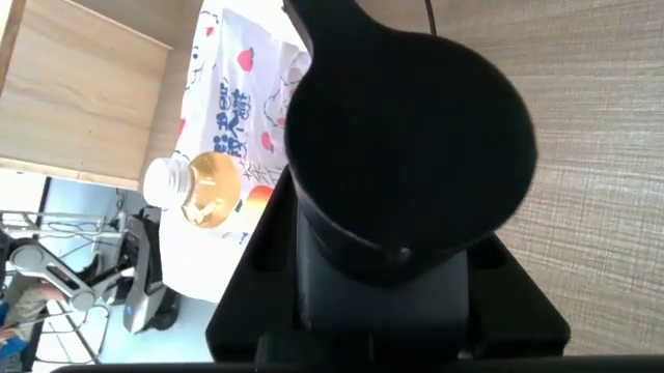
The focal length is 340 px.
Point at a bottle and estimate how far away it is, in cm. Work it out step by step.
Position in the image: (220, 187)
Edge pixels: (198, 225), (218, 153)
Apparent span = sqrt((218 - 198)**2 + (225 - 153)**2) = 75 px
Physical span ~ 6.6 cm
Distance from the camera = focal length * physical span / apparent span = 340 * 6.6 / 75 = 29.9 cm
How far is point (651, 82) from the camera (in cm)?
21.8
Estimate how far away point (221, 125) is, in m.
0.413
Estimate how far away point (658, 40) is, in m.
0.220
